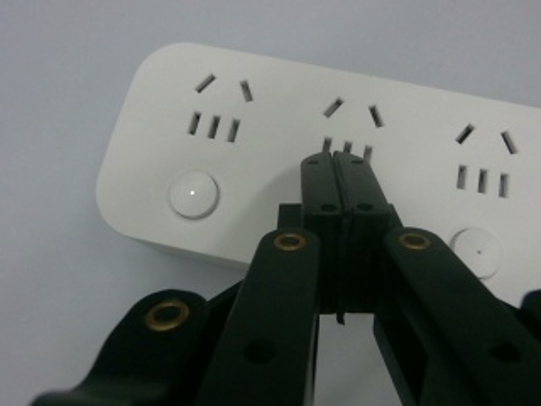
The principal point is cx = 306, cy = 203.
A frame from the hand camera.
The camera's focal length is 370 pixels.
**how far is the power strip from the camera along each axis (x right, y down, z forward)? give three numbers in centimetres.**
6.8, -0.7, 11.1

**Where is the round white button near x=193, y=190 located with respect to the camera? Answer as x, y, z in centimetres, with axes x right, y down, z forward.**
-3.4, -0.4, 11.0

